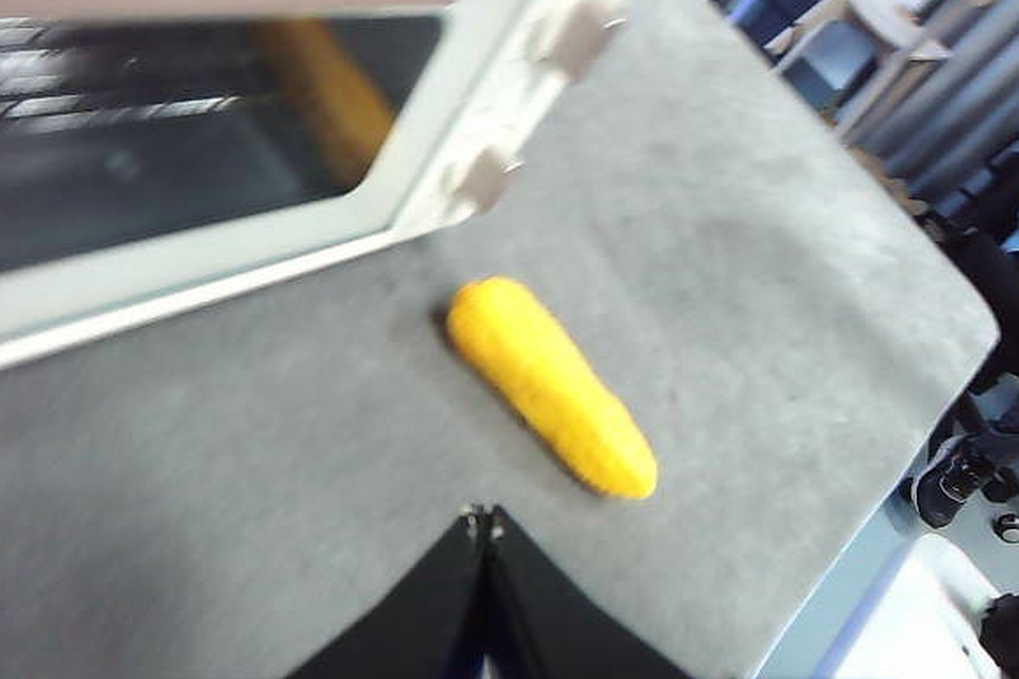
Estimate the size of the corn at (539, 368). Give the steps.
Real size: about 13.4 cm
Endpoints: (461, 287), (652, 487)
Apparent size = sqrt((652 - 461)^2 + (487 - 287)^2) = 277 px
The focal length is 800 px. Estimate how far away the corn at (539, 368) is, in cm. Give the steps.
Depth = focal length * real size / apparent size = 800 * 13.4 / 277 = 38.7 cm
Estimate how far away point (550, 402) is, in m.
0.377
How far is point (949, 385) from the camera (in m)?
0.643
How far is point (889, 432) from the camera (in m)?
0.559
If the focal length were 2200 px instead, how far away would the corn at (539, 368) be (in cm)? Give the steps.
Depth = focal length * real size / apparent size = 2200 * 13.4 / 277 = 106.4 cm
